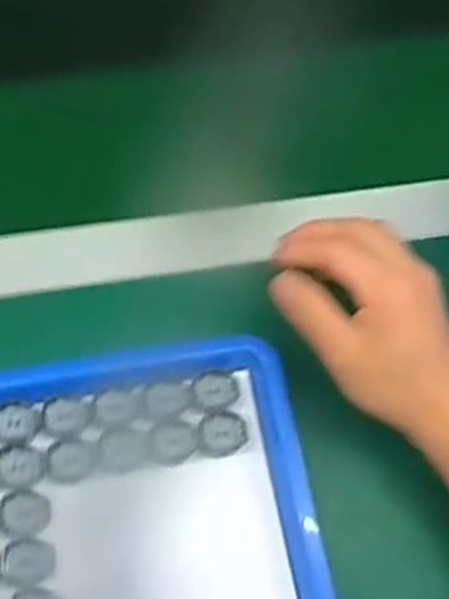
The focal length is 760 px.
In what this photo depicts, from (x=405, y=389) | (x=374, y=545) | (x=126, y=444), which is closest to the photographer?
(x=405, y=389)

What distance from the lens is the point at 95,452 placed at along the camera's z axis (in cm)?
43.5

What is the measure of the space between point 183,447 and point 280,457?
0.184 ft

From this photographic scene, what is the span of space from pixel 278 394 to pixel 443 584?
0.155 meters

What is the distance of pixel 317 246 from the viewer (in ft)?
1.390

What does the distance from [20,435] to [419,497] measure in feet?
0.821

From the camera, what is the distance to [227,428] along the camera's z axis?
446 mm

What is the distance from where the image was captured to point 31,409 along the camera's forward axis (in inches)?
17.24

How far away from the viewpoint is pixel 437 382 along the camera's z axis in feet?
1.302

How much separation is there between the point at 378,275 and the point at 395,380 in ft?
0.183

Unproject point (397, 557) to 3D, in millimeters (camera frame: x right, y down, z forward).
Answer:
(108, 162, 484)

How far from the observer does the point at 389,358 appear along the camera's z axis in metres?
0.395

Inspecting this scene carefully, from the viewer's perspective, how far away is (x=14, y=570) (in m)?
0.410

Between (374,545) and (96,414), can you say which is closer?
(96,414)

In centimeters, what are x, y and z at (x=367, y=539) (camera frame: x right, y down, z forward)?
(9.1, 15.5, 49.5)

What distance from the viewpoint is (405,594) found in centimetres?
47.6

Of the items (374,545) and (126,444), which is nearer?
(126,444)

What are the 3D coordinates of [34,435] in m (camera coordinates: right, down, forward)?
(-0.110, 0.079, 0.435)

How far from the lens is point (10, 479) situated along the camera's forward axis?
1.390 ft

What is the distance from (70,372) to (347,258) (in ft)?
0.574

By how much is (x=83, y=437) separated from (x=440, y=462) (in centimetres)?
19.7

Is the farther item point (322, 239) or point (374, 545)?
point (374, 545)

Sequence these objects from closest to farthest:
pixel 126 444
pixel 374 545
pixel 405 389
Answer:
pixel 405 389, pixel 126 444, pixel 374 545
